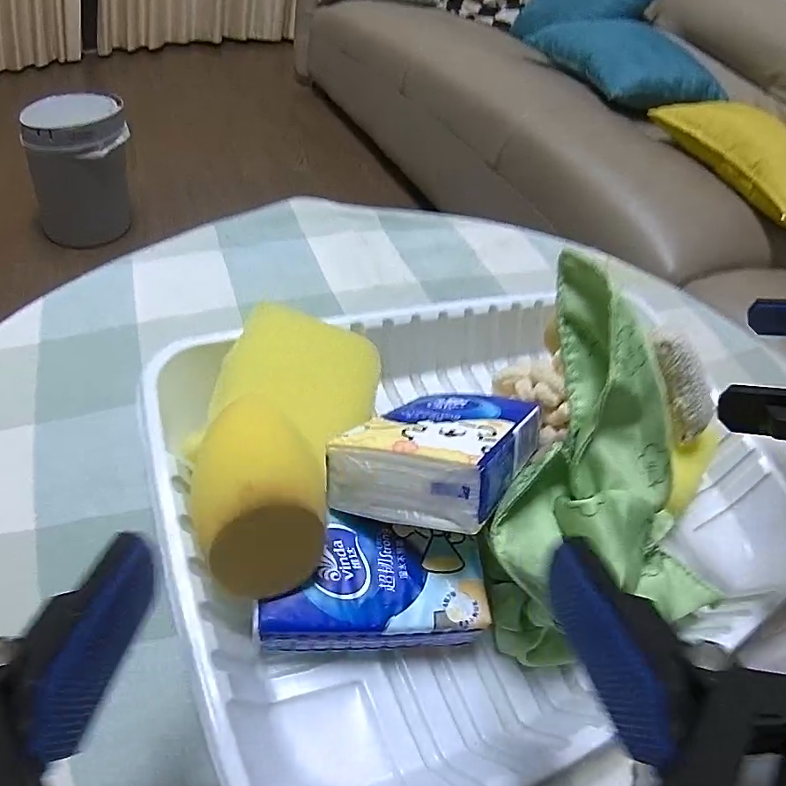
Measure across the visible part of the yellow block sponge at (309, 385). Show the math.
Physical size ≈ 5.5 cm
Opposite edges: (227, 355), (374, 409)
Apparent size = √((374 - 227)² + (409 - 355)²) = 157 px
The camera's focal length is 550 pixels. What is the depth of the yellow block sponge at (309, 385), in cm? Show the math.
Distance = focal length × physical size / apparent size = 550 × 5.5 / 157 = 19.3 cm
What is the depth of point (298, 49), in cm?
168.9
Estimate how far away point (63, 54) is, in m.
1.862
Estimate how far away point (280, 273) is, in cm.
30.0
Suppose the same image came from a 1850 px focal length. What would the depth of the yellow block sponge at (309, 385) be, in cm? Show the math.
Distance = focal length × physical size / apparent size = 1850 × 5.5 / 157 = 64.8 cm
